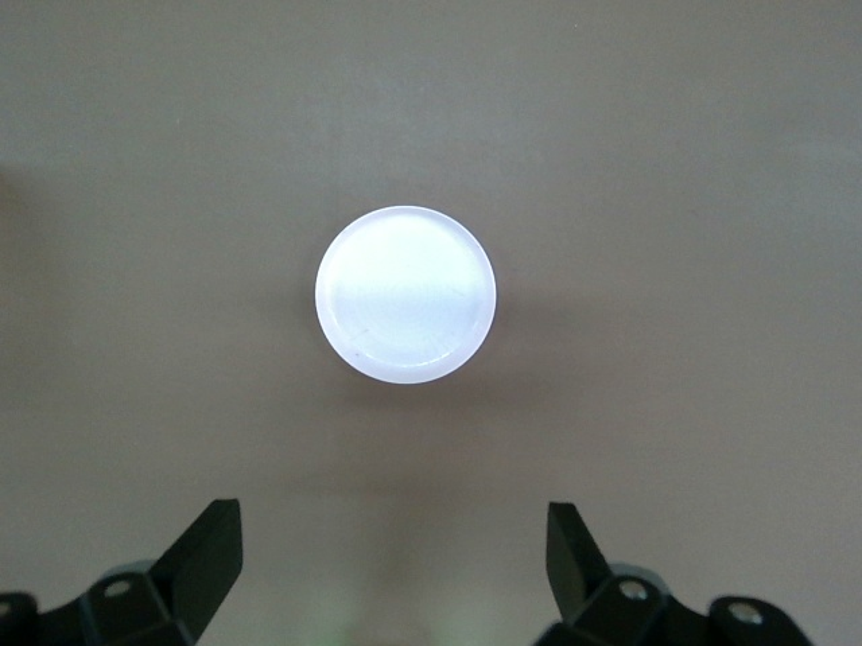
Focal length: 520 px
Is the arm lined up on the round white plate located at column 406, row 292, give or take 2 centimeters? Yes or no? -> No.
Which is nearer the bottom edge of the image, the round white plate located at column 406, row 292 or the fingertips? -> The fingertips.
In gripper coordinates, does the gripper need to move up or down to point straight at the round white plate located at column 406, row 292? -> Up.
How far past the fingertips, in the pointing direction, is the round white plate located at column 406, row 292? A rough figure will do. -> 0.39 meters.
